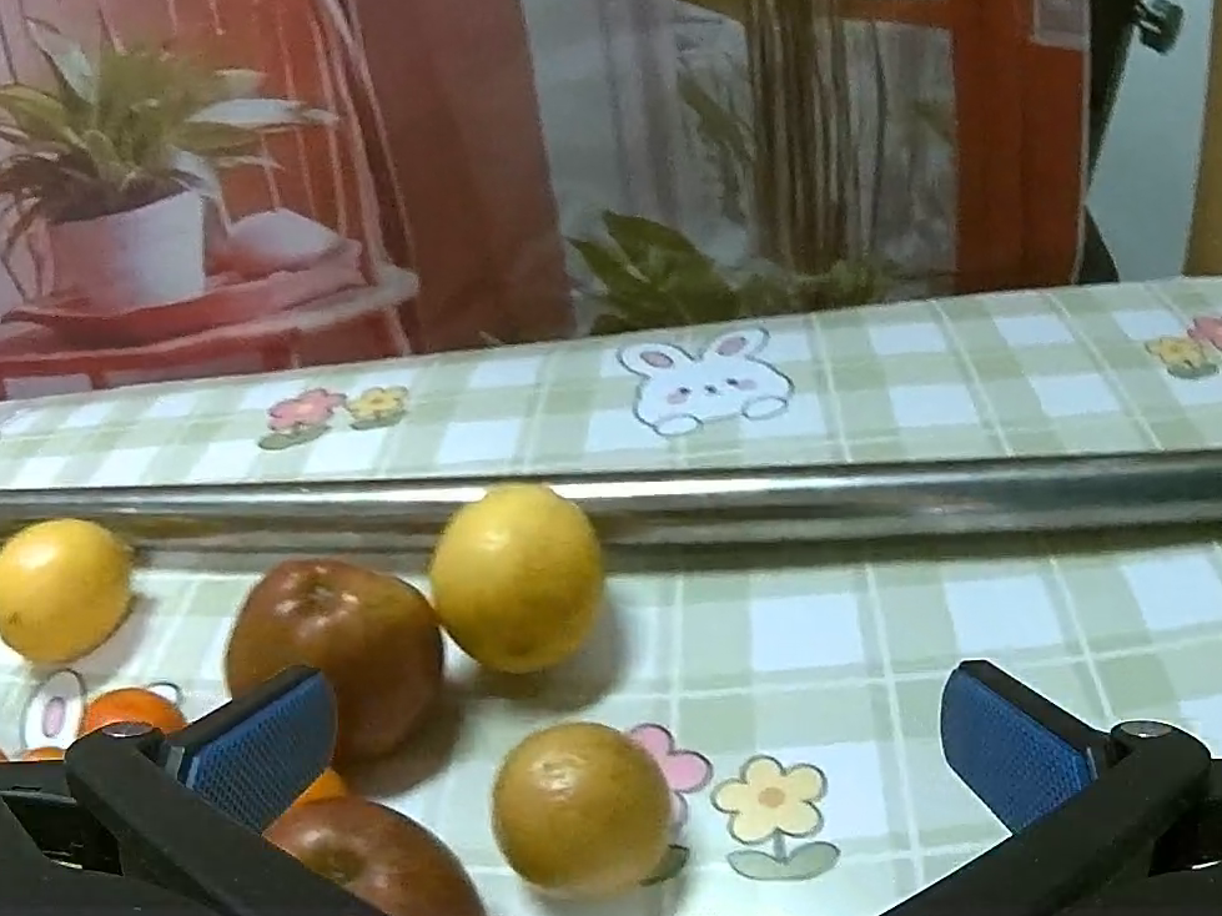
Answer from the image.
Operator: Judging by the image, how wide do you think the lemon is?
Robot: 5.7 centimetres
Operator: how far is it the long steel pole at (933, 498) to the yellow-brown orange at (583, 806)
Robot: 16.4 centimetres
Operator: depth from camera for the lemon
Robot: 27.4 centimetres
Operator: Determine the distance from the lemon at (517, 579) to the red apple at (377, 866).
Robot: 10.5 centimetres
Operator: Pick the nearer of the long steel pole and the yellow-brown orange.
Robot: the yellow-brown orange
